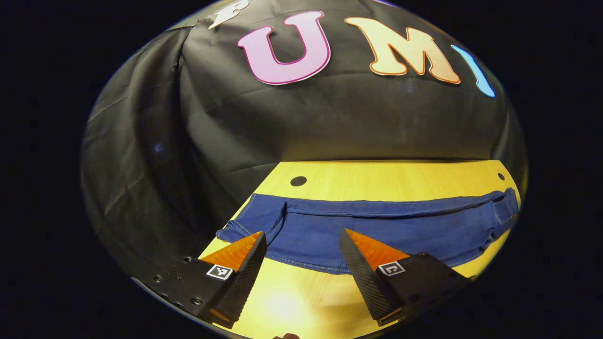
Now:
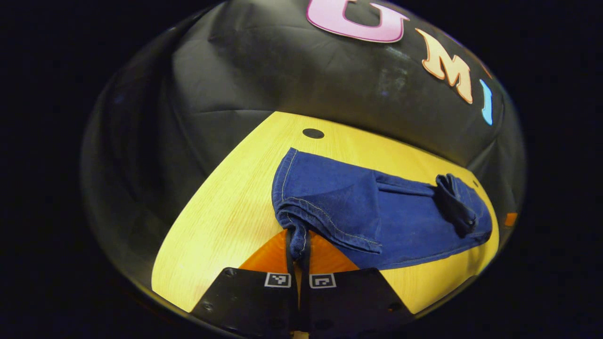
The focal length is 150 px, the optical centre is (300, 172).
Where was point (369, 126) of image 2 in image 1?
[357, 156]
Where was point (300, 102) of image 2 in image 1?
[293, 152]
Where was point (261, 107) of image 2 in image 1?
[269, 161]
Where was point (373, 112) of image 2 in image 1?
[354, 143]
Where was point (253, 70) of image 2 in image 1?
[250, 136]
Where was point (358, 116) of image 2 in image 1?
[343, 150]
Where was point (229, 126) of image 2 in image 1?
[252, 179]
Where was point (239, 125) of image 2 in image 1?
[258, 176]
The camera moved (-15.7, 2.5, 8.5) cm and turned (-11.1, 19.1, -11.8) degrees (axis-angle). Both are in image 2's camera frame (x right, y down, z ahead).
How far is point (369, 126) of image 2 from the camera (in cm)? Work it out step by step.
In image 1: (357, 156)
Lens distortion: too large to triangulate
Depth ≈ 38.8 cm
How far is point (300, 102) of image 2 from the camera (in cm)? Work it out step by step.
In image 1: (293, 152)
Lens distortion: too large to triangulate
Depth ≈ 36.8 cm
